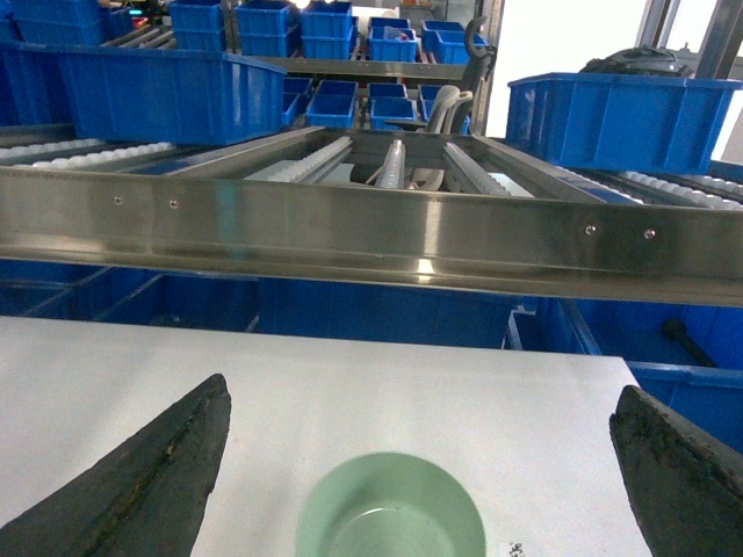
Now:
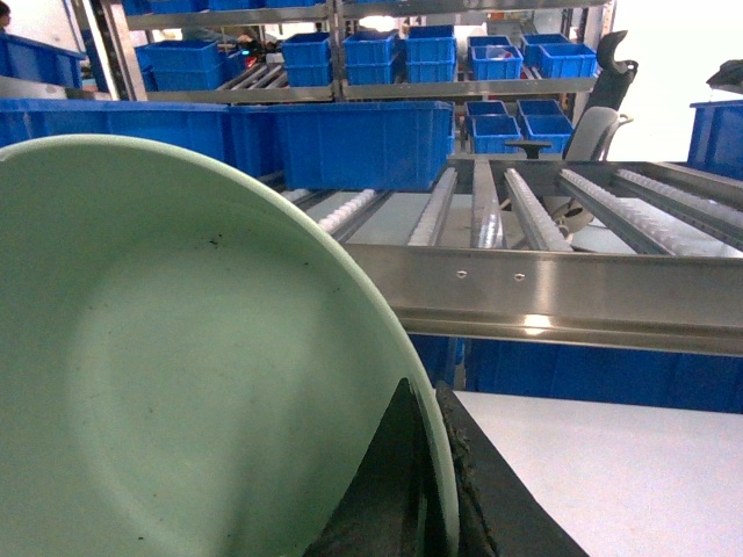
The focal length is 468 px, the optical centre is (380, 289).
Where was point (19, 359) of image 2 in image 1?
out of view
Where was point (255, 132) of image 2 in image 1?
[39, 75]
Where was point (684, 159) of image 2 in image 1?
[503, 136]
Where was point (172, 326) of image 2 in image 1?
out of view
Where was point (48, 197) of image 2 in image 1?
out of view
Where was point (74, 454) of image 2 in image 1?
out of view
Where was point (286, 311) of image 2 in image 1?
out of view
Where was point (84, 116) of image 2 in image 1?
out of view
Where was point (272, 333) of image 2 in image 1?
out of view
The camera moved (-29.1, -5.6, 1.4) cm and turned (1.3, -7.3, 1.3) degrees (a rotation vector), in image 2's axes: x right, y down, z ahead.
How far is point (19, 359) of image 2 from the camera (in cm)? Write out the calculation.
In image 1: out of view, so can't triangulate
Estimated depth ≈ 11.9 cm
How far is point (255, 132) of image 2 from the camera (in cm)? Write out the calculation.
In image 1: (39, 75)
Lens distortion: small
With the camera's turn undone = (39, 75) rotated by (-1.3, 7.3, -1.3) degrees = (121, 110)
Parallax in x = 121 − 255 = -134 px
Pixels from centre = 121 − 380 = -259 px
Depth = (focal length × move right − pixels from centre × move ahead) ÷ parallax = (468 × (-29.1) − (-259) × 1.4) ÷ (-134) = (-13618.8 − (-362.6)) ÷ (-134) = -13256.2 ÷ (-134) = 98.9 cm
